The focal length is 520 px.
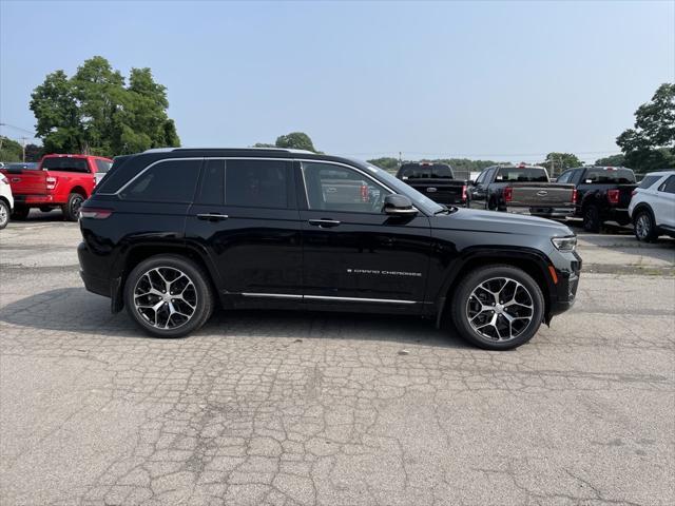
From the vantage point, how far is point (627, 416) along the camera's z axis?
3619mm

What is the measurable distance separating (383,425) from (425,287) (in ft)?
5.71

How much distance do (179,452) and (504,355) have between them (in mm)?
2993

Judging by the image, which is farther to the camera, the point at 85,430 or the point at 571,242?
the point at 571,242

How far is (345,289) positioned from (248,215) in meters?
1.16

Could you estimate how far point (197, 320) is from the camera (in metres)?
5.09

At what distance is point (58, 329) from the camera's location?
538cm

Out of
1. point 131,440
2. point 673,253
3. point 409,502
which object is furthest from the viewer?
point 673,253

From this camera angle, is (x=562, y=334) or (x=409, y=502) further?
(x=562, y=334)

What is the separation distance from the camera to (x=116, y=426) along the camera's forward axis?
3.41 metres

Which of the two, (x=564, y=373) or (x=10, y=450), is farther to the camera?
(x=564, y=373)

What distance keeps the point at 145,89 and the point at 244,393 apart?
7019 centimetres

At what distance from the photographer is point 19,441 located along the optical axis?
3.23 metres

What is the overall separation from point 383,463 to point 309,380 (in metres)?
1.24

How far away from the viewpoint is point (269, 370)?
433cm

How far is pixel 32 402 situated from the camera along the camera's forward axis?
12.3 ft

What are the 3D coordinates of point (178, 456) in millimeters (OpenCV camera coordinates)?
(-928, 1194, 3070)

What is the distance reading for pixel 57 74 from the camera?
57.5 meters

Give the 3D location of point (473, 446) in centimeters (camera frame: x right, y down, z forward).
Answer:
(83, 119, 322)

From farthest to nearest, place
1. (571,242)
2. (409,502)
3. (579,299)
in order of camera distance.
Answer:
(579,299) > (571,242) > (409,502)

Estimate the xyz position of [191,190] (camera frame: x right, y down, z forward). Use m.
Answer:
(-1.43, -0.61, 5.13)

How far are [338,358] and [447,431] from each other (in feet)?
4.66

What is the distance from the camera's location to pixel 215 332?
5.31m
